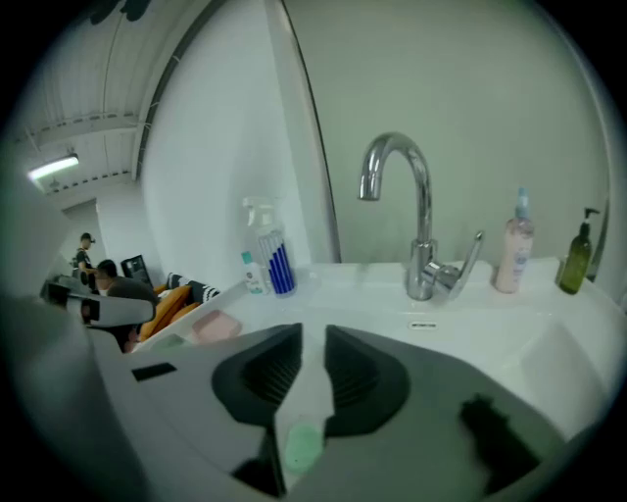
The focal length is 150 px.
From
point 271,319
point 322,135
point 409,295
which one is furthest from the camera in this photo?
point 322,135

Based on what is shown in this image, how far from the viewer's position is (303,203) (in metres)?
0.376

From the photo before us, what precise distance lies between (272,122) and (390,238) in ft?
1.609

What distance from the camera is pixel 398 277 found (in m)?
0.288

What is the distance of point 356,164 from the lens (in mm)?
414

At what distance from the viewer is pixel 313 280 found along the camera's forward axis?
0.384m

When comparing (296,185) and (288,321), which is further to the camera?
(296,185)

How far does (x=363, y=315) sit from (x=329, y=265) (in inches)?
6.14

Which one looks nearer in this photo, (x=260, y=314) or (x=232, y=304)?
(x=260, y=314)

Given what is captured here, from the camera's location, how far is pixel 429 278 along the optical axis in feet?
0.675

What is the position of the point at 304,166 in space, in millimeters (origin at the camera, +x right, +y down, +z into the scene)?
(-32, -244, 377)

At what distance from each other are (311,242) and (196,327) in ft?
1.174

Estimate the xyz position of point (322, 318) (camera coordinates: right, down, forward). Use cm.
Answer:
(1.4, 12.5, 26.9)

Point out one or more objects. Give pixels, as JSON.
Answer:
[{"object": "soap", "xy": [303, 446]}]

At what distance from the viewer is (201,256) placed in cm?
75.0

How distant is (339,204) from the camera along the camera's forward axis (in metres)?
0.478

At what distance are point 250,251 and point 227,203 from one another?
0.673 feet

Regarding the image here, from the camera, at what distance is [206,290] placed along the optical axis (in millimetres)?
772
